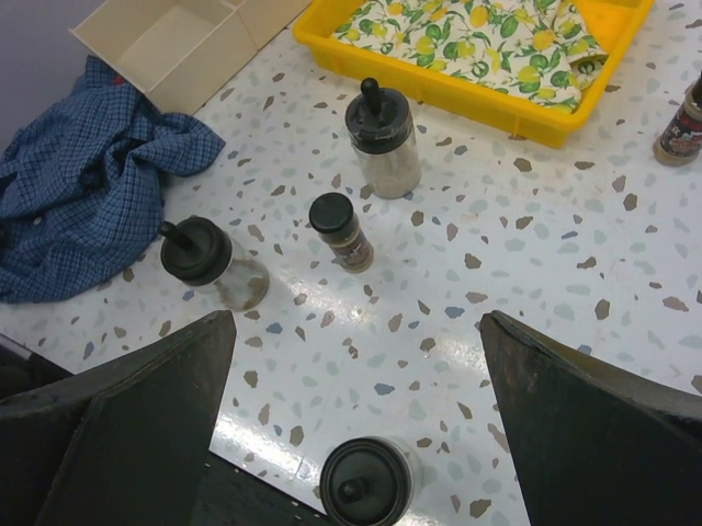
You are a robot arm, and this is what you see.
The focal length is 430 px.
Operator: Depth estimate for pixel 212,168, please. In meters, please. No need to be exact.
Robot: About 0.57 meters from the camera.
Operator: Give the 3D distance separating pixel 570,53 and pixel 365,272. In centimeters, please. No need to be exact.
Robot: Around 34 centimeters.
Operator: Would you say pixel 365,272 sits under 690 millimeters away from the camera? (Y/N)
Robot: Y
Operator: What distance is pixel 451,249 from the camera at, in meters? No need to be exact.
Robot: About 0.46 meters from the camera.
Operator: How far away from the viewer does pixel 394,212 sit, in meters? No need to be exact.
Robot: Depth: 0.49 meters.
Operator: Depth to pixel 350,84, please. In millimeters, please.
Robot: Roughly 570 millimeters.
